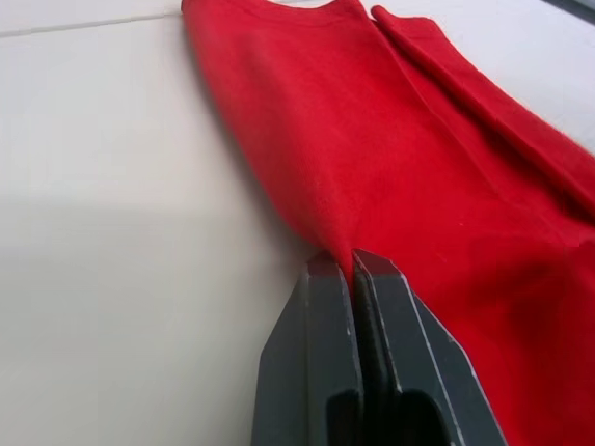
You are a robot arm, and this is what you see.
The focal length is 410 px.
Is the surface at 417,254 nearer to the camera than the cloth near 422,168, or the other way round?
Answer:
The surface at 417,254.
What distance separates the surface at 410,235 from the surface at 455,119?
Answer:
0.083 meters.
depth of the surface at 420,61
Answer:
0.196 meters.
